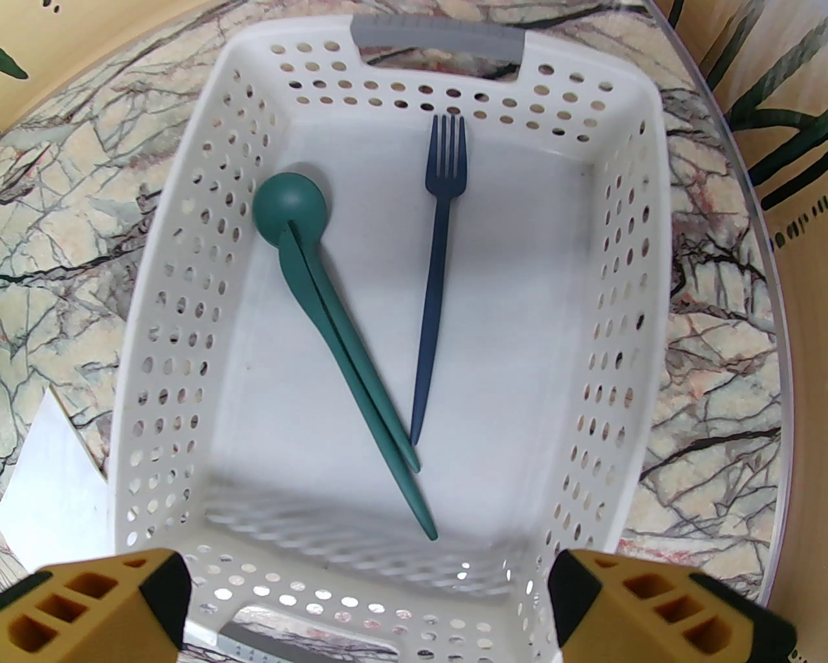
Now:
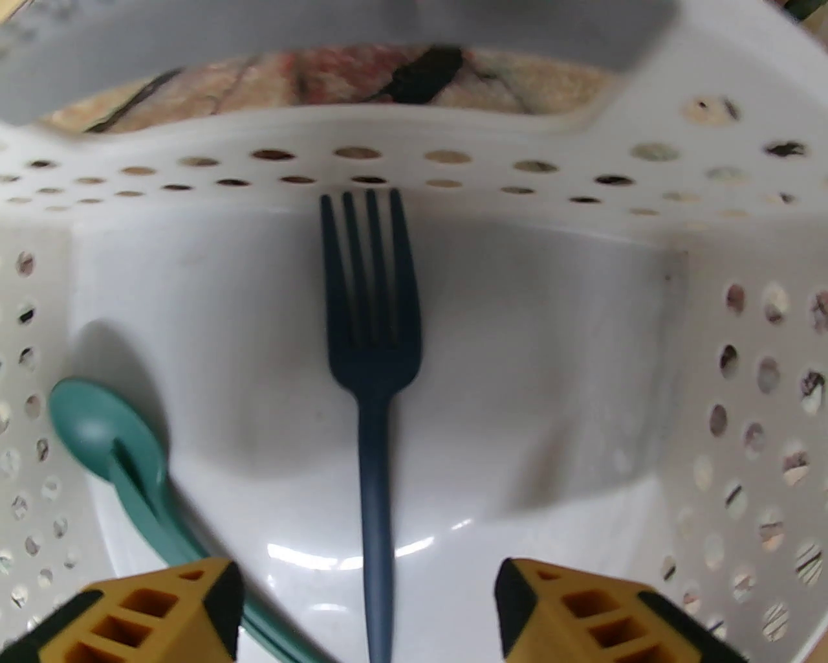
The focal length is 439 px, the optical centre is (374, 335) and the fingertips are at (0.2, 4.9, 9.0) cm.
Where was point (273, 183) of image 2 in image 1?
[417, 107]
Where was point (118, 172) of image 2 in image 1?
[362, 83]
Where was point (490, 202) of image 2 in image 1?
[500, 131]
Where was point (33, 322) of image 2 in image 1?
[265, 147]
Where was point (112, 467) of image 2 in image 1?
[284, 233]
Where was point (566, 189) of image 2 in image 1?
[523, 117]
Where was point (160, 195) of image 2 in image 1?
[364, 105]
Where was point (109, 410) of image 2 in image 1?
[304, 192]
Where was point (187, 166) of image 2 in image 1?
[392, 88]
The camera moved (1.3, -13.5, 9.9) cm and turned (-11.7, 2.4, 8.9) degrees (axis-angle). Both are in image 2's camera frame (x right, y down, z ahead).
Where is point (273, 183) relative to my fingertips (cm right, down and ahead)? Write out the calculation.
Same point in image 1: (417, 107)
Lens distortion: too large to triangulate
Estimated depth ≈ 8.5 cm
Right of the camera ≈ -2.1 cm
Down from the camera ≈ -3.1 cm
Offset = (right, down, depth) − fingertips = (-2.1, -3.1, 8.5) − (0.2, 4.9, 9.0) = (-2.3, -8.0, -0.5) cm
Between the fingers? no
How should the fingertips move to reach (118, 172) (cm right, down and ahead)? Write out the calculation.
Same point in image 1: (362, 83)
Lens distortion: too large to triangulate
Estimated depth ≈ 7.0 cm
Right of the camera ≈ -5.1 cm
Down from the camera ≈ -3.2 cm
Offset = (right, down, depth) − fingertips = (-5.1, -3.2, 7.0) − (0.2, 4.9, 9.0) = (-5.3, -8.1, -2.0) cm
Between the fingers? no
